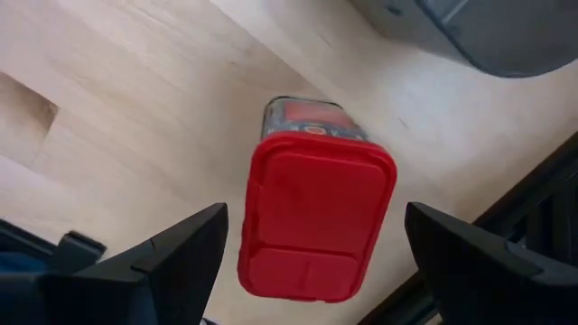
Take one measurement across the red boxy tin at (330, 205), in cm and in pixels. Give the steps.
True size ≈ 4.6 cm
Edge pixels: (246, 191), (383, 214)
Size in pixels = √((383 - 246)² + (214 - 191)²) = 139 px
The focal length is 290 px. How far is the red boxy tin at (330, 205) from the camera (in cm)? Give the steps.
Distance = focal length × true size / size in pixels = 290 × 4.6 / 139 = 9.6 cm
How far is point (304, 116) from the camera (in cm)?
12.0
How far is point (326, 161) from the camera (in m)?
0.090
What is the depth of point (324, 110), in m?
0.137
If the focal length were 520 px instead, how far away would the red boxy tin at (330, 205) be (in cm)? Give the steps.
Distance = focal length × true size / size in pixels = 520 × 4.6 / 139 = 17.2 cm
